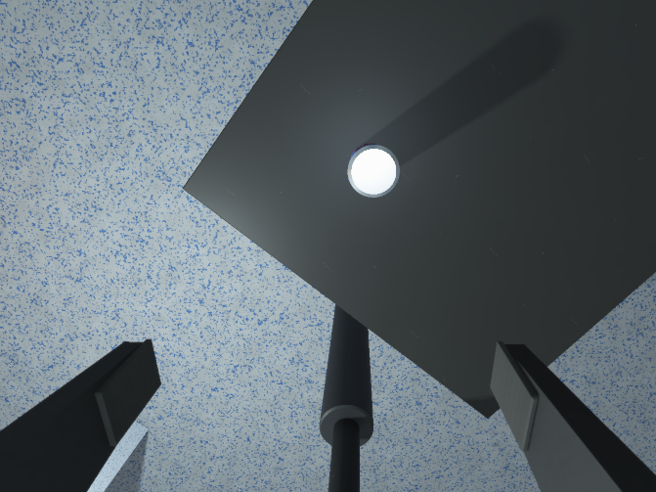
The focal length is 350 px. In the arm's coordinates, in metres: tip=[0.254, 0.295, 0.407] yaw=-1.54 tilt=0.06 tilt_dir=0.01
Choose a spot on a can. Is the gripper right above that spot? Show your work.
Can: at (372, 170)
Where the gripper would land: (350, 188)
Error right in the image ≈ 0.026 m
Error up in the image ≈ 0.036 m
Image right, in the arm's axes = (cos(yaw), sin(yaw)) = (cos(-1.54), sin(-1.54)) = (0.031, -1.000)
Image up, in the arm's axes = (-sin(yaw), cos(yaw)) = (1.000, 0.031)
Move = error right × image right + error up × image up = 0.026 × (0.031, -1.000) + 0.036 × (1.000, 0.031) = (0.037, -0.025) m
New position = tip + move = (0.254, 0.295) + (0.037, -0.025) = (0.291, 0.270) m
Distance to move = √(0.037² + (-0.025)²) = 0.045 m
Lined up (within 0.02 m)? 0.045 ≥ 0.02, so no
